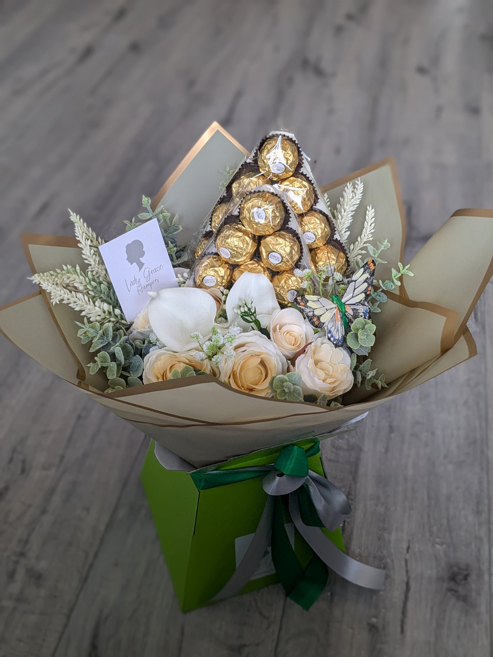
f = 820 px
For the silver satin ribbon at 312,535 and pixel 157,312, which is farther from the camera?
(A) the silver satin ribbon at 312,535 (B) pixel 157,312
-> A
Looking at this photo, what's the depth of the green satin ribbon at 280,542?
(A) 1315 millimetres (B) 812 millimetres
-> B
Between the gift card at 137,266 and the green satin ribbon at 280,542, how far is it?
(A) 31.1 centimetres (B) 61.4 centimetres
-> A
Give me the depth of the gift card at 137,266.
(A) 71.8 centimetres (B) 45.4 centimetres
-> A
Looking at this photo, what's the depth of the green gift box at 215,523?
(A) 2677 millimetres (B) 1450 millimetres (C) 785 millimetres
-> C
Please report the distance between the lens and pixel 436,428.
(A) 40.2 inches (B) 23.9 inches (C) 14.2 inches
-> A
